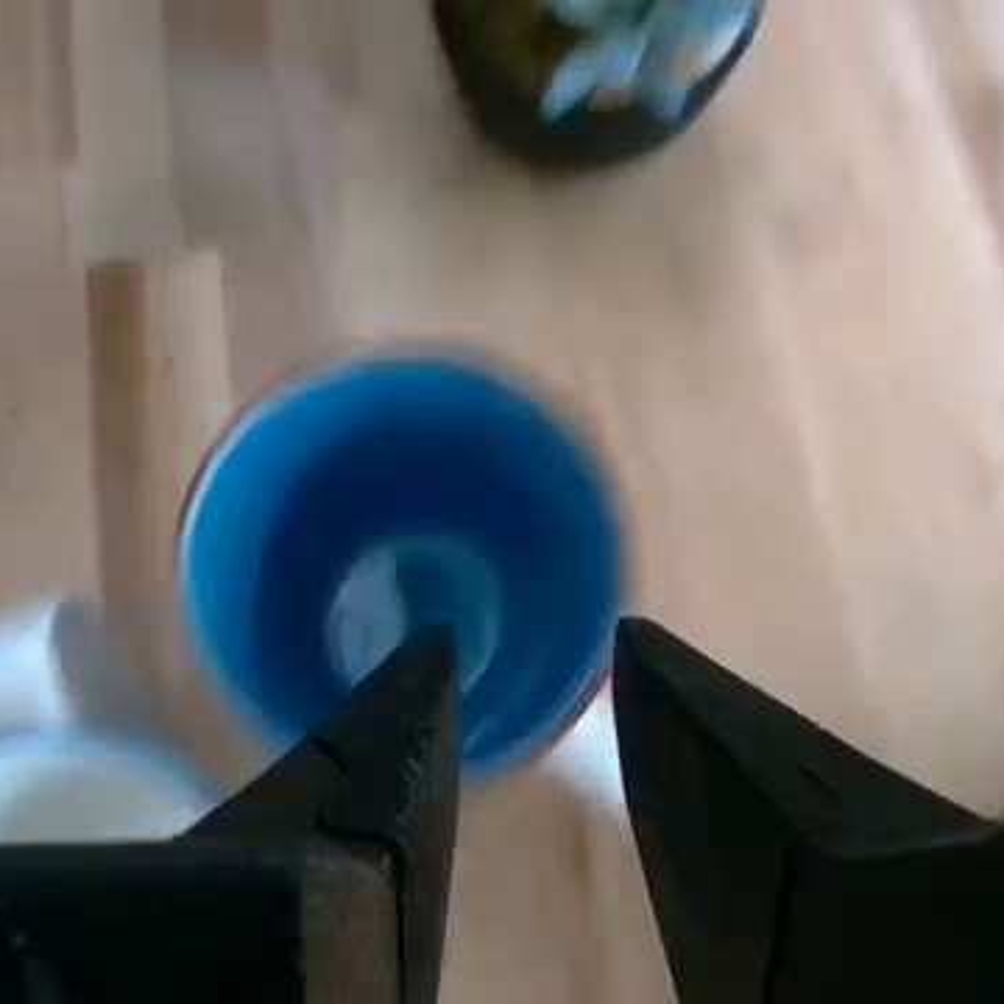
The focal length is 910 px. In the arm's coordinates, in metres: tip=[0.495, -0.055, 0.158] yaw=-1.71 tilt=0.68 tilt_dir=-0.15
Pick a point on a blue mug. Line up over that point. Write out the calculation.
Blue mug: at (400, 506)
Spot straight below the gripper: (505, 716)
Offset right in the picture ≈ -0.025 m
Offset up in the picture ≈ 0.064 m
Picture right, in the arm's axes = (cos(yaw), sin(yaw)) = (cos(-1.71), sin(-1.71)) = (-0.139, -0.990)
Picture up, in the arm's axes = (-sin(yaw), cos(yaw)) = (0.990, -0.139)
Move = offset right × picture right + offset up × picture up = -0.025 × (-0.139, -0.990) + 0.064 × (0.990, -0.139) = (0.067, 0.016) m
New position = tip + move = (0.495, -0.055) + (0.067, 0.016) = (0.562, -0.039) m
Distance to move = √(0.067² + 0.016²) = 0.069 m
Lined up already (within 0.02 m)? 0.069 ≥ 0.02, so no
